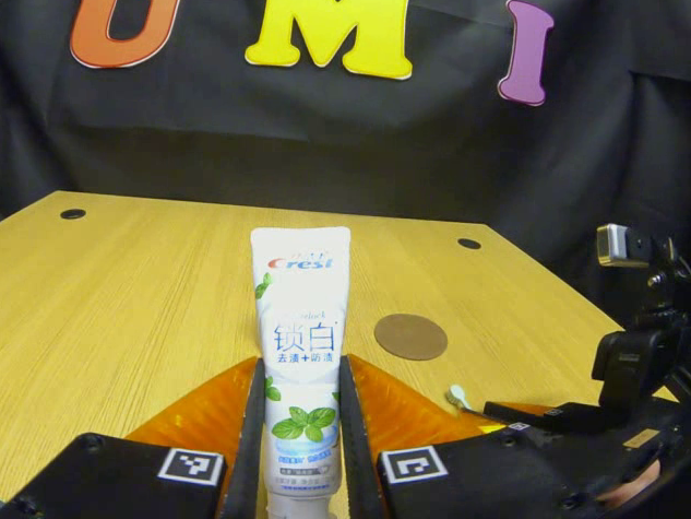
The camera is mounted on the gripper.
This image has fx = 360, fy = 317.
Question: Is the spot at pixel (226,378) nearer than 8 cm to the camera or not? Return JSON.
Answer: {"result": false}

Question: Between the spot at pixel (226,378) and the spot at pixel (182,451), how far is it? I need it in centimetres. Return JSON.
Answer: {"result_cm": 5.7}

Question: i need the depth for the spot at pixel (430,452)
I need it in centimetres. Return JSON.
Answer: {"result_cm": 7.3}

Question: Which of the spot at pixel (182,451) and the spot at pixel (392,163) is at the front, depth-wise? Return JSON.
Answer: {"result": "spot at pixel (182,451)"}

Question: If I'm looking through this camera, how far away is the spot at pixel (461,367)? I need it in centimetres. Return JSON.
Answer: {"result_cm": 33.2}

Question: Length of the straight line joining the spot at pixel (392,163) and the spot at pixel (461,367)? I need it in centimetres. Return JSON.
Answer: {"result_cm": 52.2}

Question: Is the spot at pixel (361,269) out past 100 cm from the camera? Return JSON.
Answer: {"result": false}

